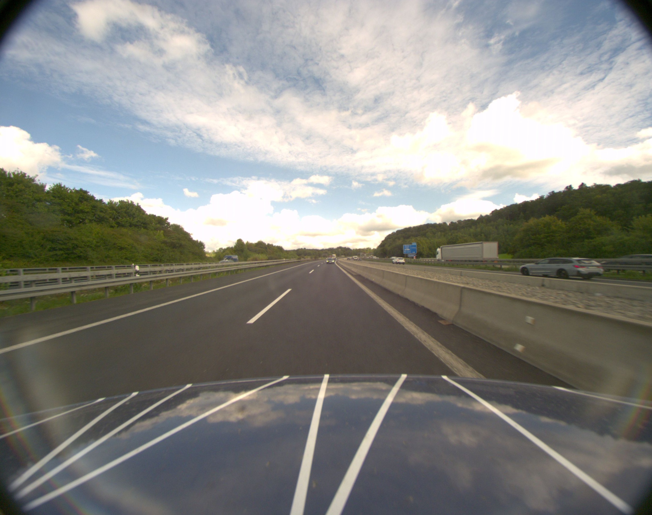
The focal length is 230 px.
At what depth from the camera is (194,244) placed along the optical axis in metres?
51.8

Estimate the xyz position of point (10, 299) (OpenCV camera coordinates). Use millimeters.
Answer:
(-9920, 1245, 7169)

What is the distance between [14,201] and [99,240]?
8.19 m

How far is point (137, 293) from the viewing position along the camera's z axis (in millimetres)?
12566

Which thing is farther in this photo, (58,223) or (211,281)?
(58,223)

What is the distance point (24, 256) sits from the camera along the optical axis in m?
24.1

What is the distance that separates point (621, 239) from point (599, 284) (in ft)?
91.8

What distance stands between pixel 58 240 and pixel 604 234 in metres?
72.4

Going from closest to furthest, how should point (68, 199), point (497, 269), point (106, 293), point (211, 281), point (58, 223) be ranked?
point (106, 293) < point (211, 281) < point (497, 269) < point (58, 223) < point (68, 199)

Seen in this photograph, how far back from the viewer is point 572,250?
35.2 meters

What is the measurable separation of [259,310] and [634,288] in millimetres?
17853

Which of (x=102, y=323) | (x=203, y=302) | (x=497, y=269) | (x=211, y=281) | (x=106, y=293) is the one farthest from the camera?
(x=497, y=269)

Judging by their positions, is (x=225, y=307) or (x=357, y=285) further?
(x=357, y=285)

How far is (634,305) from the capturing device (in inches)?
157

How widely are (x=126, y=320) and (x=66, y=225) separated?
44577 millimetres

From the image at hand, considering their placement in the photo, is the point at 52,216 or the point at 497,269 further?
the point at 52,216

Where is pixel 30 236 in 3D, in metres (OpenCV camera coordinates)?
(-32.71, -2.61, 25.27)

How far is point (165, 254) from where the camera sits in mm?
42451

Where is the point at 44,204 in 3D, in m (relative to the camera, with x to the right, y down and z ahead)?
(-36.71, -7.16, 29.76)

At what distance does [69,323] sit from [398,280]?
1057 centimetres

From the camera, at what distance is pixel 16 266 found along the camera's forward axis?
2278cm

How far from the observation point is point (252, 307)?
791 centimetres

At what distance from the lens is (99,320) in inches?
259
